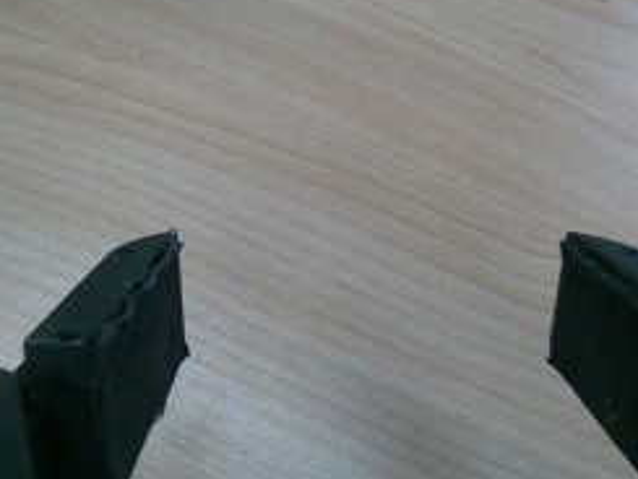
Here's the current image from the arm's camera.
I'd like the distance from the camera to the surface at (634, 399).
The surface at (634, 399) sits 3.0 inches from the camera.
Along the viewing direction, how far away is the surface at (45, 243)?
The estimated depth of the surface at (45, 243) from the camera is 6.0 inches.
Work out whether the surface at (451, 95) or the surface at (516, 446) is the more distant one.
Looking at the surface at (451, 95) and the surface at (516, 446), the one further back is the surface at (451, 95).
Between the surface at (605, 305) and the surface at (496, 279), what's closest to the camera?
Weighing the surface at (605, 305) against the surface at (496, 279) for camera distance, the nearer is the surface at (605, 305).
